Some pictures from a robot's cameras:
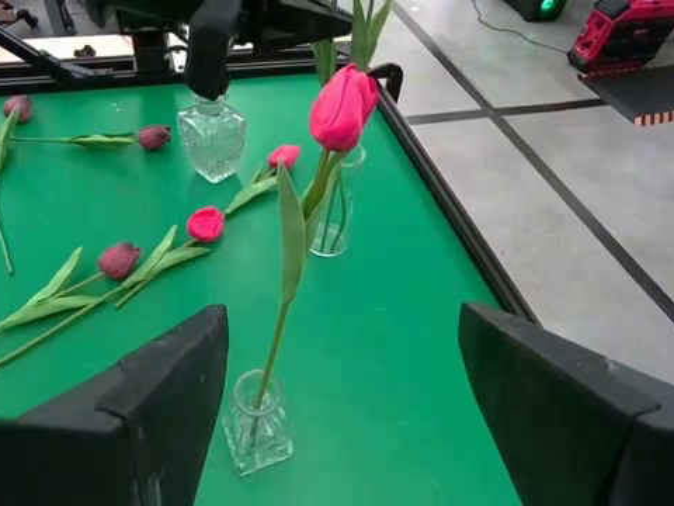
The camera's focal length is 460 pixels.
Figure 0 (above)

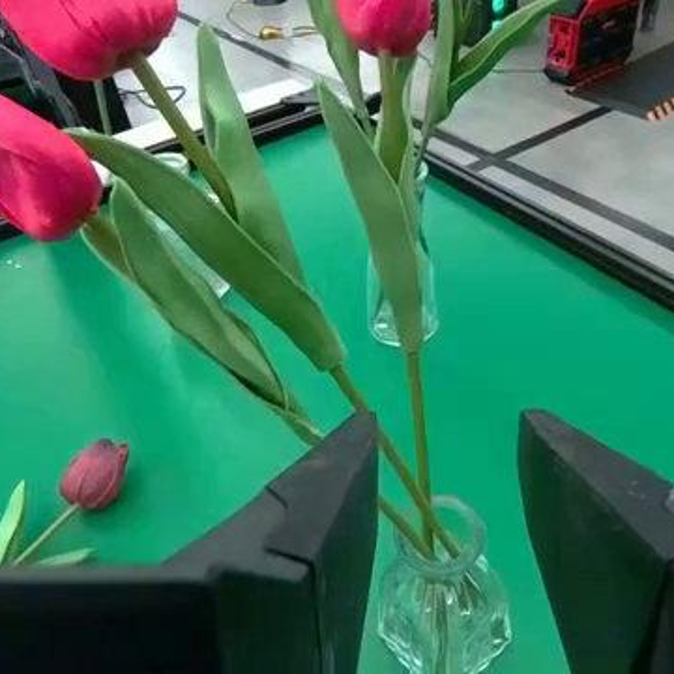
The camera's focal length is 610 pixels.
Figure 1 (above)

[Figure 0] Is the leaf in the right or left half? left
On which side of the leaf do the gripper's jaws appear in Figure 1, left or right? right
